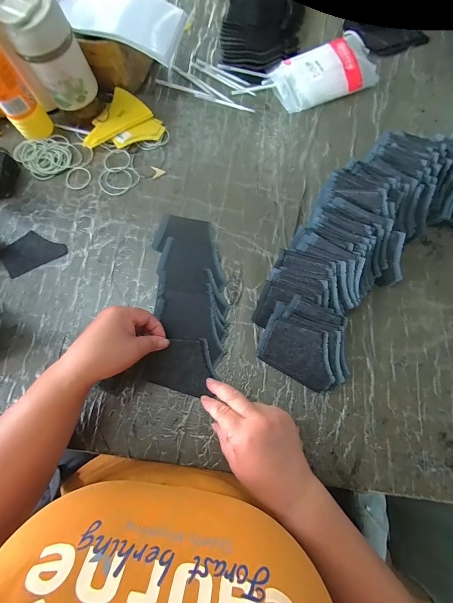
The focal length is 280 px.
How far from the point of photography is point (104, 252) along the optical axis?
0.42 meters

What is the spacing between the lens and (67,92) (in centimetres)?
41.2

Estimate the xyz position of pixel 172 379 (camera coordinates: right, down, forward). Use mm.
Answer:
(-72, 103, 366)

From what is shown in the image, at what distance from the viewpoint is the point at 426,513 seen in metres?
0.65

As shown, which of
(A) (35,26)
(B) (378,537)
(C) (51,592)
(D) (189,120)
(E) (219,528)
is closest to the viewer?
(C) (51,592)

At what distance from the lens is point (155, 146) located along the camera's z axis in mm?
471

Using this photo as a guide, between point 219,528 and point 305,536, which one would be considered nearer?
point 219,528

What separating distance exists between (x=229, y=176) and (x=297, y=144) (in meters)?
0.13

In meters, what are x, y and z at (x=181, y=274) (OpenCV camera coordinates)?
(-0.066, -0.040, 0.409)

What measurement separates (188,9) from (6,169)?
1.540 feet

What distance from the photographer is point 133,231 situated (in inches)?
17.05

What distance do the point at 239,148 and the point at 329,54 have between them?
0.723ft

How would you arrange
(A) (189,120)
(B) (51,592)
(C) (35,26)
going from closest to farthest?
(B) (51,592)
(C) (35,26)
(A) (189,120)

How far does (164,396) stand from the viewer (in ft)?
1.21

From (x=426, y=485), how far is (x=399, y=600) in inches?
4.94

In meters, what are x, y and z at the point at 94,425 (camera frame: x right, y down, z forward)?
(-0.172, 0.161, 0.359)

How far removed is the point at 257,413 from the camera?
0.30 m

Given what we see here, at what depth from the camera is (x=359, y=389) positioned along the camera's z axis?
364mm

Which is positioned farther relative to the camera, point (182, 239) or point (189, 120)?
point (189, 120)

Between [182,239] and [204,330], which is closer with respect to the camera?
[204,330]

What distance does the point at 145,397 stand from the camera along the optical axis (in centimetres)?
37.0

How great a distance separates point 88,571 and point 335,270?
36.9 cm

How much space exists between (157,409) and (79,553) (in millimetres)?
181
